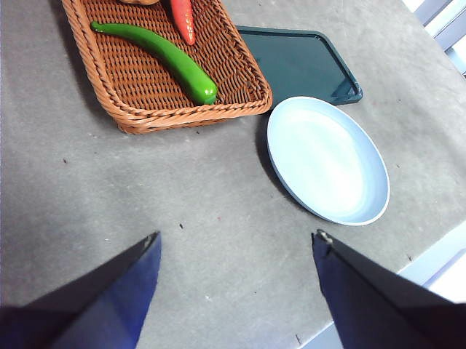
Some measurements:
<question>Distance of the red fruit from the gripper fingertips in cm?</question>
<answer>38.9 centimeters</answer>
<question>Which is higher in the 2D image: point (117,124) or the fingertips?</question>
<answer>point (117,124)</answer>
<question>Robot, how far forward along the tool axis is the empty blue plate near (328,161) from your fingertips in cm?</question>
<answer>33.9 centimeters</answer>
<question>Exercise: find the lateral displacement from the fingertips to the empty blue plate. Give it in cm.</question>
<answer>12.5 centimeters right</answer>
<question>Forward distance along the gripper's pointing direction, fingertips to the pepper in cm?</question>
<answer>29.8 centimeters</answer>
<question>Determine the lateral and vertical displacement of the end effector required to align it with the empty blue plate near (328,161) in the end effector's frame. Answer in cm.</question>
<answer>12.5 centimeters right; 7.5 centimeters down</answer>
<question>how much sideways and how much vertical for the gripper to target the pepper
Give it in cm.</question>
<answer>8.8 centimeters left; 6.9 centimeters up</answer>
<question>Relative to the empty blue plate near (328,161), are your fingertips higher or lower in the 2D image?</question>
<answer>lower</answer>
